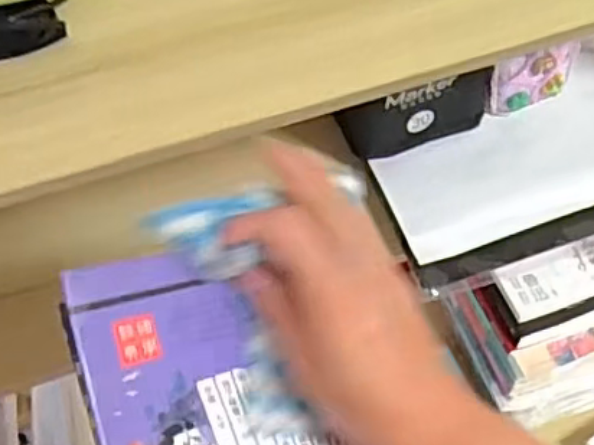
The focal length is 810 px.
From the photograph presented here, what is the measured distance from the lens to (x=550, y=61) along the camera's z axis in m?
0.659

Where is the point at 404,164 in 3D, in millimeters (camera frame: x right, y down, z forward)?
(92, -49, 679)

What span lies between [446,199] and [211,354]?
0.339 metres

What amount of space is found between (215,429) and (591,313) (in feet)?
2.420

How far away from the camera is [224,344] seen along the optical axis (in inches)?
14.60

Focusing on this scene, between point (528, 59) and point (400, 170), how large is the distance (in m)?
0.141

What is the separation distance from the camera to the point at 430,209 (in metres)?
0.651

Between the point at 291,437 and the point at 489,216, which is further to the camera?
the point at 489,216

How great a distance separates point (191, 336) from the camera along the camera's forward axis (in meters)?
0.364

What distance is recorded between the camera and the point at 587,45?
73.1 cm

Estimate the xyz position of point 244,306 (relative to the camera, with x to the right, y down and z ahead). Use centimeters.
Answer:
(-2.3, 3.8, 37.7)

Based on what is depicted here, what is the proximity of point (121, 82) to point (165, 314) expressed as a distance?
18.4 centimetres

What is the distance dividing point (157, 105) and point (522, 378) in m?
0.603

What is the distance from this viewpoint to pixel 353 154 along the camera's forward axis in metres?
0.695

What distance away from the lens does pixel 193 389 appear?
0.358 m

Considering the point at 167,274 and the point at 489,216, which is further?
the point at 489,216

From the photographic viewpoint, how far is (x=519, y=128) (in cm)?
68.2

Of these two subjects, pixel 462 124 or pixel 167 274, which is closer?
pixel 167 274

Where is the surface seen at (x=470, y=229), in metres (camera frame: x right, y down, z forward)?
(0.139, 0.006, 0.634)

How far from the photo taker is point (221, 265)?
0.368 m
